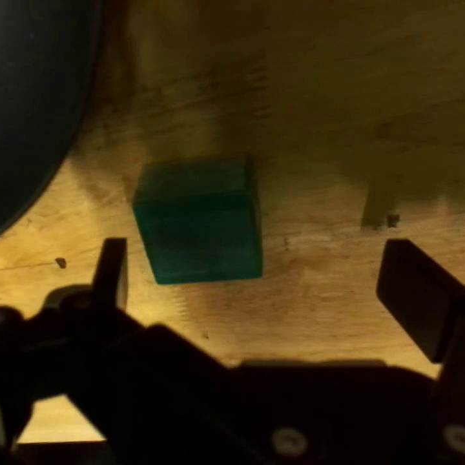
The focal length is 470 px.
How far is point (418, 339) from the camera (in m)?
0.14
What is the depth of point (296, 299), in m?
0.21
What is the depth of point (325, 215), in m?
0.18
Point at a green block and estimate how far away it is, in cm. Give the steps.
Location: (196, 196)
Endpoints: (137, 225), (259, 216)
Span in pixels = √((259 − 137)² + (225 − 216)²) = 122 px
Physical span ≈ 4.1 cm
Distance from the camera = focal length × physical span ÷ span in pixels = 470 × 4.1 ÷ 122 = 15.8 cm
